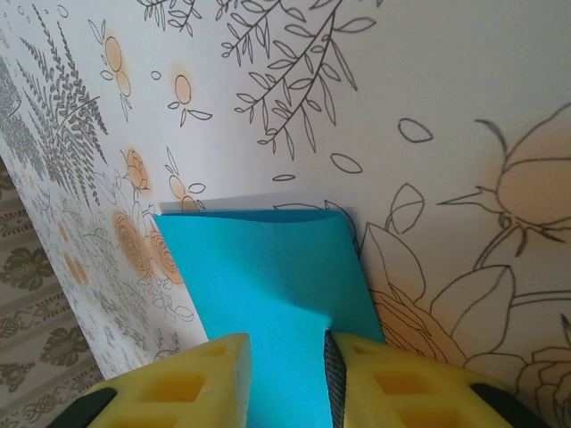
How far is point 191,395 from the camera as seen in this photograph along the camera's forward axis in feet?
0.22

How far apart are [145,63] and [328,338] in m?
0.10

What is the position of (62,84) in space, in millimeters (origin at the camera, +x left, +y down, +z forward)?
(112, -64, 170)

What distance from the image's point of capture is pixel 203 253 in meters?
0.12

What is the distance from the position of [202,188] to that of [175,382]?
0.196 feet

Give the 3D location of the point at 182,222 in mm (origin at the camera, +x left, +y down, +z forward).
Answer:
(38, 3, 125)

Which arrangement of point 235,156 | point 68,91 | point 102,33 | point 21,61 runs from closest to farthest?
point 235,156 → point 102,33 → point 68,91 → point 21,61

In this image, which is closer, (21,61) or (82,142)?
(82,142)

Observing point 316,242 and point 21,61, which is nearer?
point 316,242

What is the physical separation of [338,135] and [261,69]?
2.4 centimetres

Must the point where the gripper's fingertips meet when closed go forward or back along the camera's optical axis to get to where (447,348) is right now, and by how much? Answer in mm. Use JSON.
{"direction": "back", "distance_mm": 25}

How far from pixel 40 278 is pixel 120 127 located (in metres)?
0.52

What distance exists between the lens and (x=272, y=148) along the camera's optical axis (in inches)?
3.25

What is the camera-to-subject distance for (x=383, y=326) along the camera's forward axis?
79 millimetres

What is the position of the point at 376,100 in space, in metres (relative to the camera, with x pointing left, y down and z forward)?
(-0.015, -0.020, 0.060)

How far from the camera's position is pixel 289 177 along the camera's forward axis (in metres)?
0.08

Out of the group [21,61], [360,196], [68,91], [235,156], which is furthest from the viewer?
[21,61]

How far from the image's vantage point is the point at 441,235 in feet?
0.20

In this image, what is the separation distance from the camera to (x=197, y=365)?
0.231ft

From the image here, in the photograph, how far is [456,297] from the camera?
0.207 ft

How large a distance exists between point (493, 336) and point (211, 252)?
0.279 feet

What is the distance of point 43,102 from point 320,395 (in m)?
0.22

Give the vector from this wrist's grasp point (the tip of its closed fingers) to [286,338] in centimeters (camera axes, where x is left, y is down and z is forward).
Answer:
(0.2, 0.3, 1.3)

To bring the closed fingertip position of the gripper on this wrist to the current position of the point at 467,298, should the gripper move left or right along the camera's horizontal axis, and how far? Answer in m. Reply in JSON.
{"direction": "right", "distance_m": 0.031}

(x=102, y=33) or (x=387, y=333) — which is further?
(x=102, y=33)

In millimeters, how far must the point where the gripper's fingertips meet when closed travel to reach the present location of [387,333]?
27

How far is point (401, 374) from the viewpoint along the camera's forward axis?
70 mm
